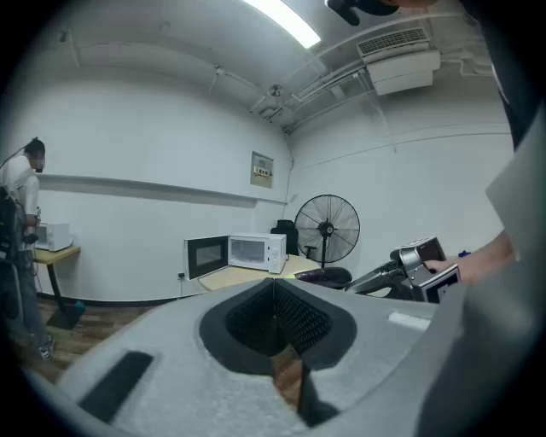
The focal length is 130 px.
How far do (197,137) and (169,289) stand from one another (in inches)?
77.16

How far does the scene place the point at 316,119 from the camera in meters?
2.076

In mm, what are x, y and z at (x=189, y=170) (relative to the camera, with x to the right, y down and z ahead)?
(-984, -555, 1326)

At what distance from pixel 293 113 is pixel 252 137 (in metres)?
0.940

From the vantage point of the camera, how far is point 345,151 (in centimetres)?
174.6

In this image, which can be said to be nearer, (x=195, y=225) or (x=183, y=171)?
(x=183, y=171)

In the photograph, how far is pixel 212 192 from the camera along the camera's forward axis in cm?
159.4

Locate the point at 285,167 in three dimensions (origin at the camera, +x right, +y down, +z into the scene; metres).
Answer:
(0.240, -0.960, 2.407)

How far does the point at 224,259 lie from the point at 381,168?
2129mm

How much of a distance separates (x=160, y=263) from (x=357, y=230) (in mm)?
2261

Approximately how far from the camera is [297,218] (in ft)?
5.165

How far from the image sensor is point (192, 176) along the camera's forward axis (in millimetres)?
1350

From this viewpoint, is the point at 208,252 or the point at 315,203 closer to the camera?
the point at 208,252

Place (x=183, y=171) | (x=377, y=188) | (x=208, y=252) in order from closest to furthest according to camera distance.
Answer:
1. (x=208, y=252)
2. (x=183, y=171)
3. (x=377, y=188)

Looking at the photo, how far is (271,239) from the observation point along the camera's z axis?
0.872 m

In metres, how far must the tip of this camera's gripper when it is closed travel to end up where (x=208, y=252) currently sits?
0.836

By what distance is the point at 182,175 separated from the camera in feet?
4.167

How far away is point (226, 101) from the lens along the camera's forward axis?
155.9 centimetres

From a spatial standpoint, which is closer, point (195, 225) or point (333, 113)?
point (195, 225)

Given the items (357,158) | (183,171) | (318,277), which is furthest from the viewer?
(357,158)

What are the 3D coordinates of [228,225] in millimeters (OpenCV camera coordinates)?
(-647, 126, 1803)

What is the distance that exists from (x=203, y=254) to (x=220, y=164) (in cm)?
128.3

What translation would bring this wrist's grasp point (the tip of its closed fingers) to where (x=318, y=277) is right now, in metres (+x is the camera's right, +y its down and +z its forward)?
(0.082, 0.066, 0.122)

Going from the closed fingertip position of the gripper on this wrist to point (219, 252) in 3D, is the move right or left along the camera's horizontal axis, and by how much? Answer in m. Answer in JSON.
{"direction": "left", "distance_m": 0.403}

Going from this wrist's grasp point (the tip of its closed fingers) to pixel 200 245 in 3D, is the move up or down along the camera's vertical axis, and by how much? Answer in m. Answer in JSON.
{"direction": "down", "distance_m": 0.124}

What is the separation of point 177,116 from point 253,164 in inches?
50.64

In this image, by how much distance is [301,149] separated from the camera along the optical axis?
2343mm
